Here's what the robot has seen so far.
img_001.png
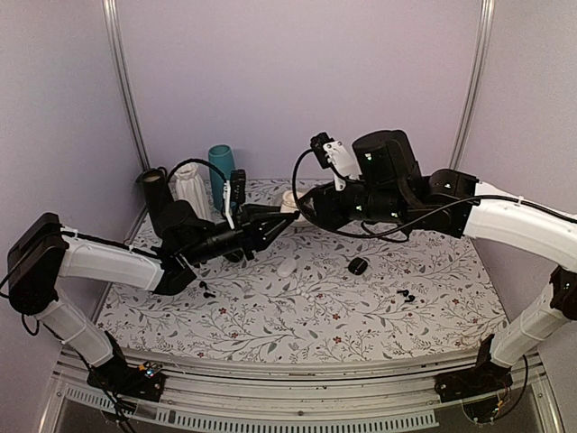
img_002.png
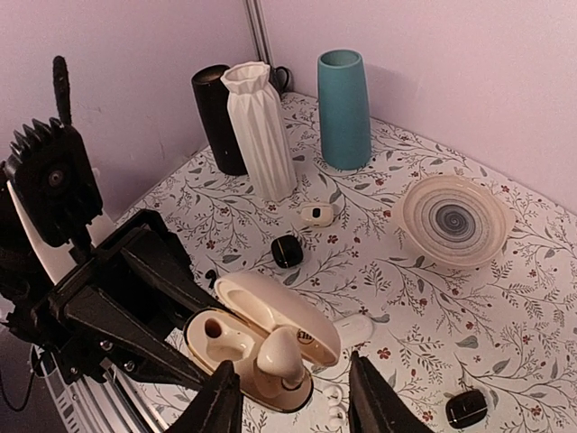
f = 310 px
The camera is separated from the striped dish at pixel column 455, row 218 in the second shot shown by 0.459 m.
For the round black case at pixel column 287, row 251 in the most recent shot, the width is 0.044 m.
